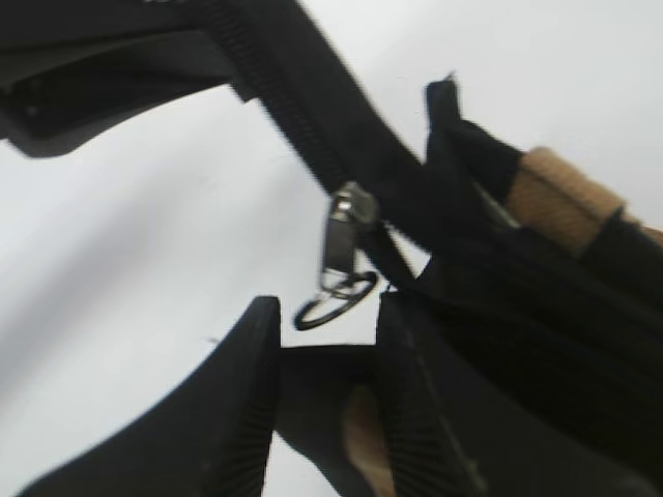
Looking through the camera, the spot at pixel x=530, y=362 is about 11.4 centimetres away.
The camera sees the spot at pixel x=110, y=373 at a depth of 34.4 centimetres.
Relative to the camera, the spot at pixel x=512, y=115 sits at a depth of 35.0 centimetres.
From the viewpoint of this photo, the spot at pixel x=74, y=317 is 37.0 centimetres away.
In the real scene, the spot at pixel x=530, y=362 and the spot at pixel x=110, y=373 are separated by 30.8 centimetres, point to point.
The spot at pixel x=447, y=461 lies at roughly 6.2 centimetres from the camera.
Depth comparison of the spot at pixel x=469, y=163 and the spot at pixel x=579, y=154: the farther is the spot at pixel x=579, y=154.
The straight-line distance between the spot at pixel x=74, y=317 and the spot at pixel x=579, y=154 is 36.4 centimetres.
